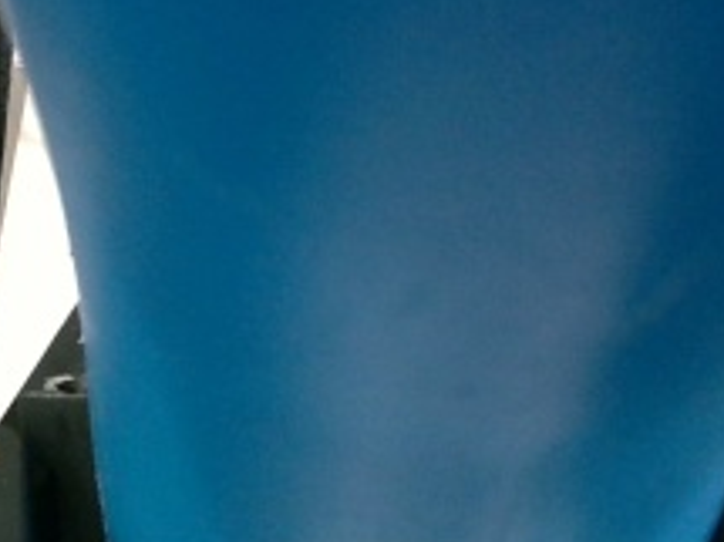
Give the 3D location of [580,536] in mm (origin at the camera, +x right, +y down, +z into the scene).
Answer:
(18, 22, 64)

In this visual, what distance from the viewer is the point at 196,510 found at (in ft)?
0.204

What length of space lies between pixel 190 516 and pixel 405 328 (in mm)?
29

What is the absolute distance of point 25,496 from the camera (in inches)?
2.60

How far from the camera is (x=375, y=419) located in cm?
5.5

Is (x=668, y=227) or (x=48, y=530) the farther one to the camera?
(x=48, y=530)

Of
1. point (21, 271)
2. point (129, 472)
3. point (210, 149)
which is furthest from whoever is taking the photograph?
point (21, 271)

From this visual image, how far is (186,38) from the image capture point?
4.0 centimetres

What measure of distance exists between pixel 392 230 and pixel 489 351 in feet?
0.039

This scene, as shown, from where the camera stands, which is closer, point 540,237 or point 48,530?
point 540,237

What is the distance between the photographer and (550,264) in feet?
0.156

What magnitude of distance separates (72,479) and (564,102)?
63 mm

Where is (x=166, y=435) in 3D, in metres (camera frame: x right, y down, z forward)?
(-0.016, 0.014, 0.059)

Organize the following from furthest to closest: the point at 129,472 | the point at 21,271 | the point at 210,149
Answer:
the point at 21,271, the point at 129,472, the point at 210,149

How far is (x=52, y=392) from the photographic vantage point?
0.079 meters

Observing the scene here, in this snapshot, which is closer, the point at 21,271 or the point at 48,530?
the point at 48,530

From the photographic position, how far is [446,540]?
0.203 feet

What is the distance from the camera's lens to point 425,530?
0.061 metres

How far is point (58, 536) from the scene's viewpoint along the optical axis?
75mm

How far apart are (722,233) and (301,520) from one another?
0.124 feet

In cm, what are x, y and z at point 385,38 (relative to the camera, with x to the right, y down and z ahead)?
(0.1, -1.2, 3.9)

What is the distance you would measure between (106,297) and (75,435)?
0.098 feet
